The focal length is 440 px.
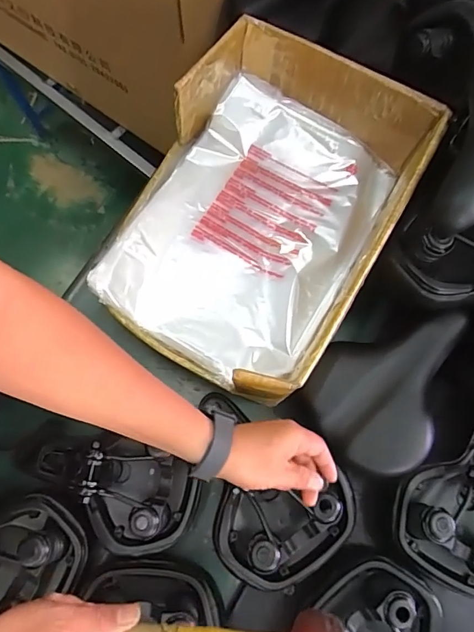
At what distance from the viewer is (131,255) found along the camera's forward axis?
60.7cm

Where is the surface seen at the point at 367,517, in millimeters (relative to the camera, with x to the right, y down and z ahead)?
(178, 276, 602)

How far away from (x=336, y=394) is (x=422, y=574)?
0.829ft

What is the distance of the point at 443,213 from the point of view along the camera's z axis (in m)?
0.491

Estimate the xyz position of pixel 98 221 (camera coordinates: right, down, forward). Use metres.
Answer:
(-0.458, -0.313, 1.461)

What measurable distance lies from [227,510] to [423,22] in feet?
2.227

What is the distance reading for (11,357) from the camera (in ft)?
1.147

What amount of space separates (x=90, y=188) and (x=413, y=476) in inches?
52.37

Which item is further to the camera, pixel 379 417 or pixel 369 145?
pixel 369 145

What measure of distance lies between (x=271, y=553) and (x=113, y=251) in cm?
43.1

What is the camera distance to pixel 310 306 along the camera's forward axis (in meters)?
0.602

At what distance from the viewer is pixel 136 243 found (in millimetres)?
616

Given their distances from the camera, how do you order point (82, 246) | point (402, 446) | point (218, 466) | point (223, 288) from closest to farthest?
point (218, 466) → point (402, 446) → point (223, 288) → point (82, 246)

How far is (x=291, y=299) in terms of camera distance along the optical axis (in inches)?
24.14

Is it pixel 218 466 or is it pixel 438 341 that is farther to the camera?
pixel 438 341

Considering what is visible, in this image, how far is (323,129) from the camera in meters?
0.656

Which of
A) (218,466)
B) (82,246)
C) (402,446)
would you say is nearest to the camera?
(218,466)

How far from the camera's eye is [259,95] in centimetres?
65.6

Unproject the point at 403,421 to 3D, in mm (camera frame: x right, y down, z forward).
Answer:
(211, 133, 556)

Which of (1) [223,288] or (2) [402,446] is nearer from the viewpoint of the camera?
(2) [402,446]

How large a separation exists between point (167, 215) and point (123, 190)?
2.964 ft

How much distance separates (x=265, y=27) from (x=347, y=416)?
0.508 meters

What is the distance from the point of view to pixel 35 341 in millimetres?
359
